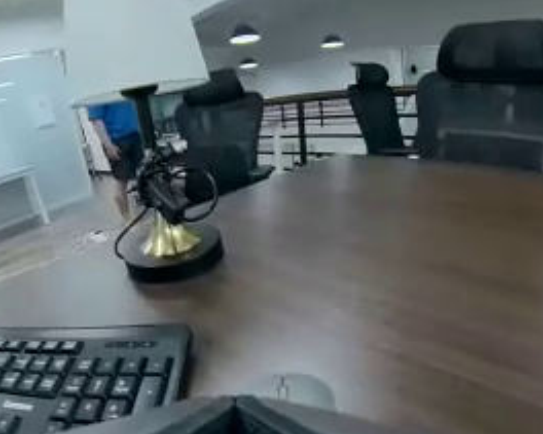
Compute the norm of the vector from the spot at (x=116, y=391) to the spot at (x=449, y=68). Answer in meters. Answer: Around 1.094 meters, point to point.
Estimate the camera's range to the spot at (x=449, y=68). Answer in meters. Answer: Roughly 0.849 meters.
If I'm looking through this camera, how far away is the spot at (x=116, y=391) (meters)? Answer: I'd say 0.166 meters.
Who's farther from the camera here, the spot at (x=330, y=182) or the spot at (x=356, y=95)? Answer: The spot at (x=356, y=95), it's more distant.
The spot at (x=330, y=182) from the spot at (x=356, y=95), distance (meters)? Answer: Best guess: 1.548 meters.
